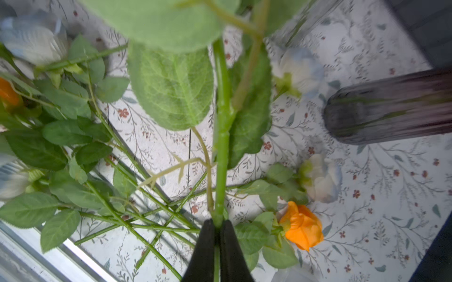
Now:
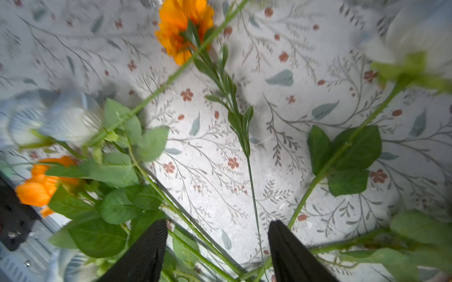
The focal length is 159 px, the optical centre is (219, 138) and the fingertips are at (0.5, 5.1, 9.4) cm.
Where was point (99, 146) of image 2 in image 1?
[58, 72]
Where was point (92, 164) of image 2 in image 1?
[48, 85]
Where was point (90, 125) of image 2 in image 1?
[55, 49]
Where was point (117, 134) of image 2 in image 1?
[81, 68]
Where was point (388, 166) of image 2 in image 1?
[272, 140]
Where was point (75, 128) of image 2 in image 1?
[39, 45]
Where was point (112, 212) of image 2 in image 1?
[58, 136]
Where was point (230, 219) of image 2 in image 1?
[168, 162]
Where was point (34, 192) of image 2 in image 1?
out of view
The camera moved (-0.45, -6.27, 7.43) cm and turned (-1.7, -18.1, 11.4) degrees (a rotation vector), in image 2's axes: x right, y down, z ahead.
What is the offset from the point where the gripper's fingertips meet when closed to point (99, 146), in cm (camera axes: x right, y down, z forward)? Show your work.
In image 1: (58, 72)
Lens distortion: small, but non-square pixels can throw off triangulation
Depth ≈ 20.3 cm
Right of the camera = (x - centre x) × depth / focal length = (99 - 219) × 20.3 / 159 = -15.3 cm
Down from the camera = (y - centre y) × depth / focal length = (146 - 138) × 20.3 / 159 = 1.0 cm
From the fingertips = (right, down, depth) - fingertips = (-15.3, 1.0, 20.3) - (0.5, 5.1, 9.4) = (-15.8, -4.1, 10.9) cm
Would the fingertips close on that exact spot? no
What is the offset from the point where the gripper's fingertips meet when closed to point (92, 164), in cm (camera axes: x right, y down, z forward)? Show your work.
In image 1: (48, 85)
Lens distortion: small, but non-square pixels can throw off triangulation
Depth ≈ 19.2 cm
Right of the camera = (x - centre x) × depth / focal length = (92 - 219) × 19.2 / 159 = -15.3 cm
Down from the camera = (y - centre y) × depth / focal length = (164 - 138) × 19.2 / 159 = 3.1 cm
From the fingertips = (right, down, depth) - fingertips = (-15.3, 3.1, 19.2) - (0.5, 5.1, 9.4) = (-15.8, -2.0, 9.8) cm
Would the fingertips close on that exact spot? no
